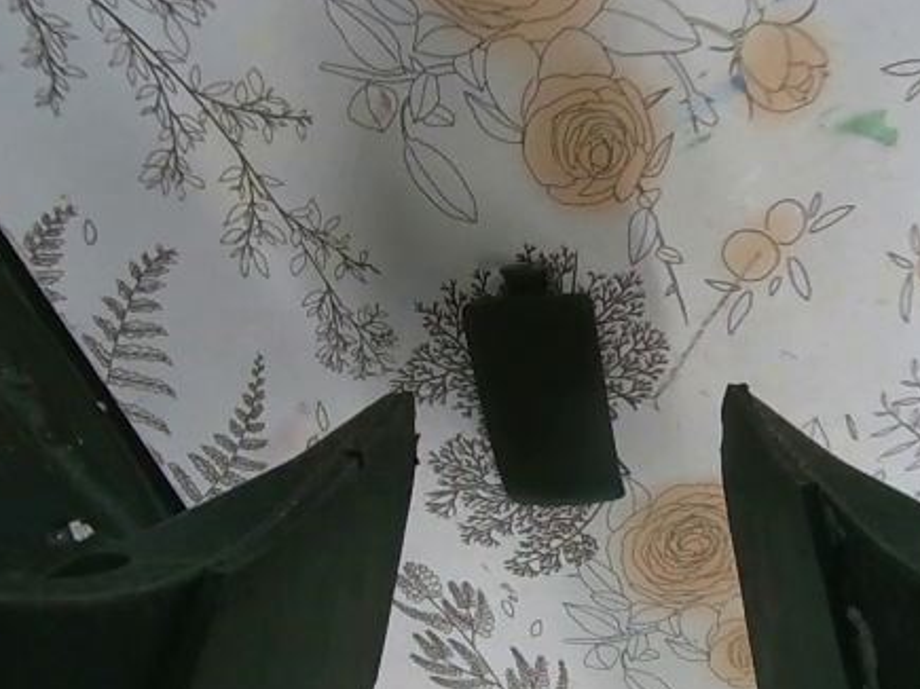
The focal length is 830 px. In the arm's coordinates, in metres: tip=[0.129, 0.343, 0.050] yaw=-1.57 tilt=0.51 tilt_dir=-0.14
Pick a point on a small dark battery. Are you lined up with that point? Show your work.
Small dark battery: at (529, 332)
Going straight down, the gripper lands at: (560, 358)
Offset right in the picture ~ -0.006 m
Offset up in the picture ~ 0.006 m
Picture right, in the arm's axes = (cos(yaw), sin(yaw)) = (cos(-1.57), sin(-1.57)) = (0.001, -1.000)
Picture up, in the arm's axes = (-sin(yaw), cos(yaw)) = (1.000, 0.001)
Move = offset right * picture right + offset up * picture up = -0.006 * (0.001, -1.000) + 0.006 * (1.000, 0.001) = (0.006, 0.006) m
New position = tip + move = (0.129, 0.343) + (0.006, 0.006) = (0.135, 0.349) m
Distance to move = sqrt(0.006**2 + 0.006**2) = 0.008 m
Lined up (within 0.02 m)? 0.008 < 0.02, so yes
